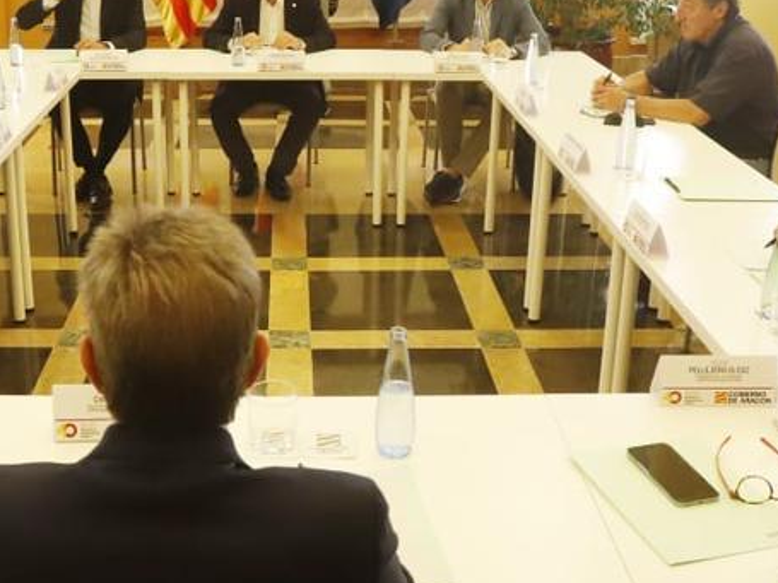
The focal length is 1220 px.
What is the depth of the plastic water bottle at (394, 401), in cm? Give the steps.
Edges: (395, 327), (394, 459)
Real span ~ 21.0 cm
Apparent span = sqrt((395 - 394)**2 + (459 - 327)**2) = 132 px
Distance = focal length * real span / apparent span = 1220 * 21.0 / 132 = 194.1 cm
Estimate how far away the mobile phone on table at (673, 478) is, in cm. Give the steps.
Edges: (627, 449), (718, 498)
Real span ~ 15.9 cm
Apparent span = sqrt((718 - 627)**2 + (498 - 449)**2) = 103 px
Distance = focal length * real span / apparent span = 1220 * 15.9 / 103 = 188.3 cm
